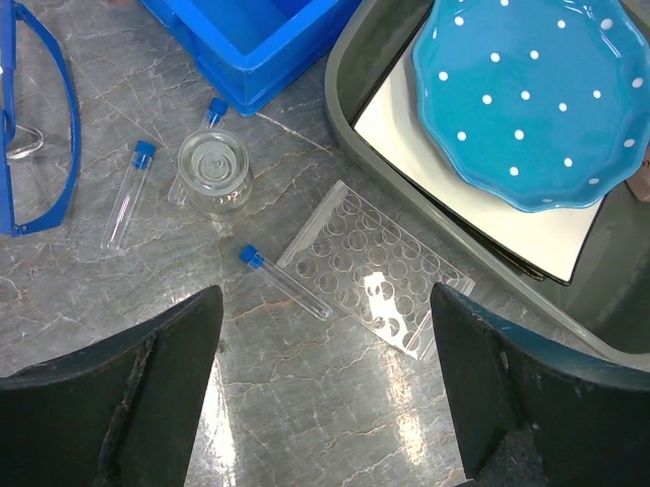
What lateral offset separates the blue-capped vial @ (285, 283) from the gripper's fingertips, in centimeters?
Just about 3.3 cm to the left.
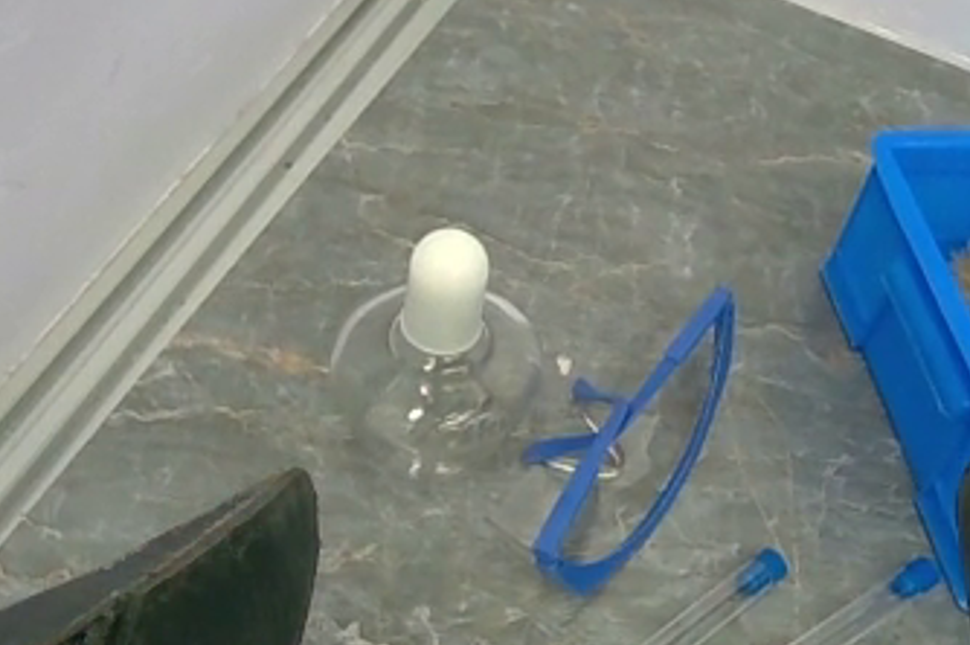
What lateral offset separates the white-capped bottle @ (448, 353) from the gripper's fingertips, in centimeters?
Just about 7.0 cm to the left.
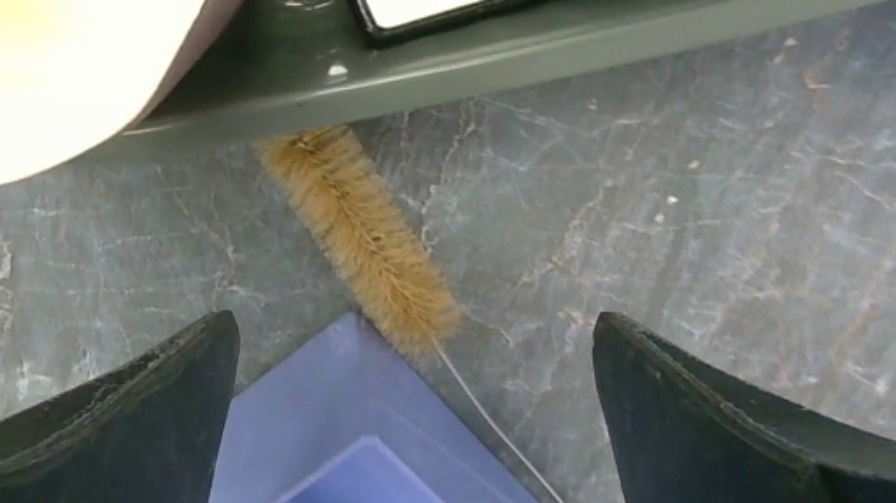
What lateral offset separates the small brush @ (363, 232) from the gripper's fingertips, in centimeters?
Just about 1.5 cm to the left.
